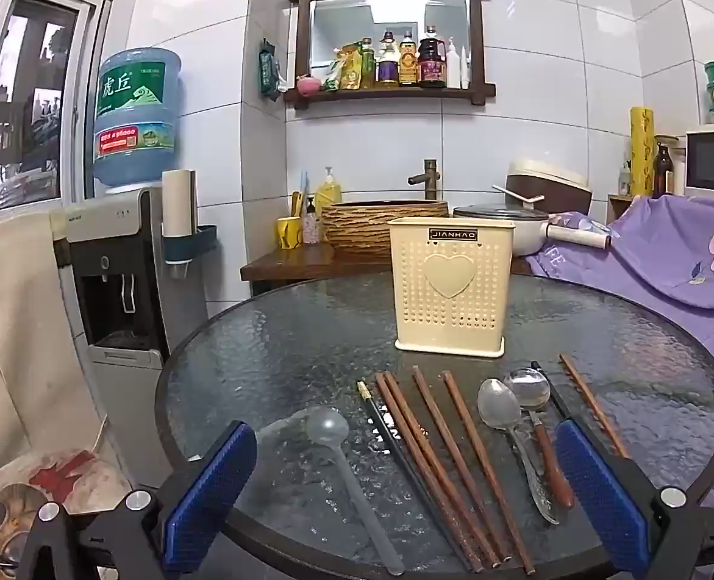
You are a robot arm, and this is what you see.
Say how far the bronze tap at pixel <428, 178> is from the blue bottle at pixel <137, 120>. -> 94.5 cm
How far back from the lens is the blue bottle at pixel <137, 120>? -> 78.8 cm
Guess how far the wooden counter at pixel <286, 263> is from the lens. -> 102.8 cm
